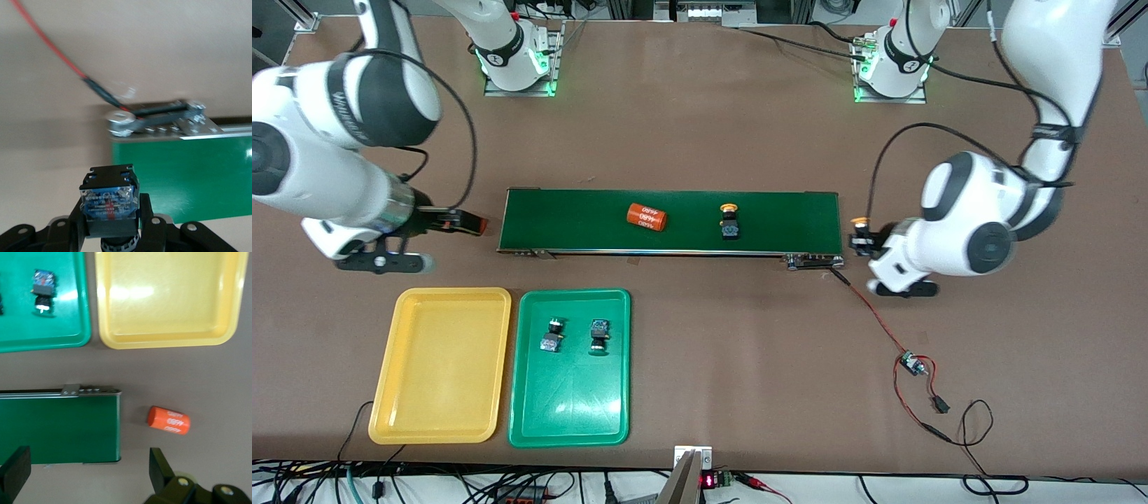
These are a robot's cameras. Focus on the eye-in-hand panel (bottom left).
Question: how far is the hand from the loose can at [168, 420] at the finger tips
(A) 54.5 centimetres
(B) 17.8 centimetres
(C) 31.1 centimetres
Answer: (C)

